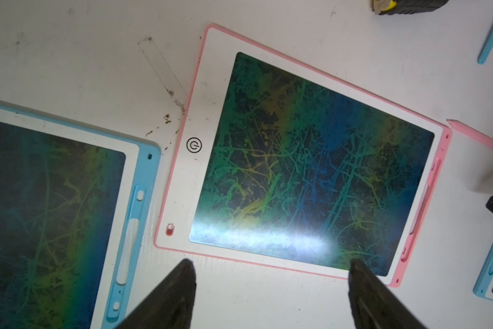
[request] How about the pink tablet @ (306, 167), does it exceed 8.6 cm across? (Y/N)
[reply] Y
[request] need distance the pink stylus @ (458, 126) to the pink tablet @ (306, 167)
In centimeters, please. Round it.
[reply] Somewhere around 20 cm.
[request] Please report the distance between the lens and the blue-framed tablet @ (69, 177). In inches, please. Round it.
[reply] The blue-framed tablet @ (69, 177) sits about 6 in away.
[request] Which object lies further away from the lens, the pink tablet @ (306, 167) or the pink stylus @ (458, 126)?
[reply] Probably the pink stylus.
